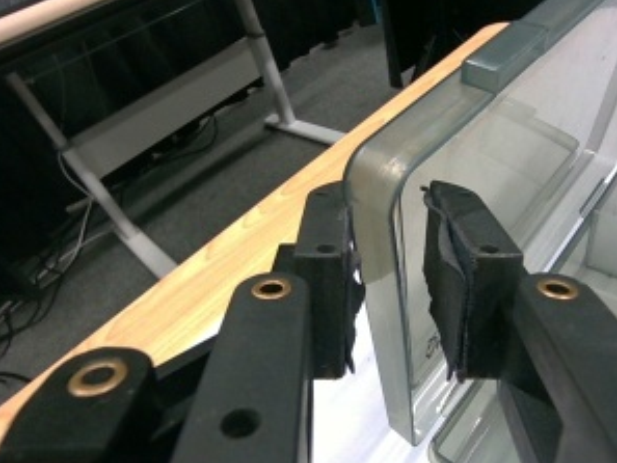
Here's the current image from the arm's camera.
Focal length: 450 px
Question: Need depth of the spot at column 539, row 432 from the camera.
Answer: 0.064 metres

Question: Measure how far the spot at column 397, row 77 and the spot at column 418, row 154 are from each other.
Answer: 1.715 metres

Question: How far is the spot at column 528, row 28 from me, looking through this camera?
Answer: 0.116 metres

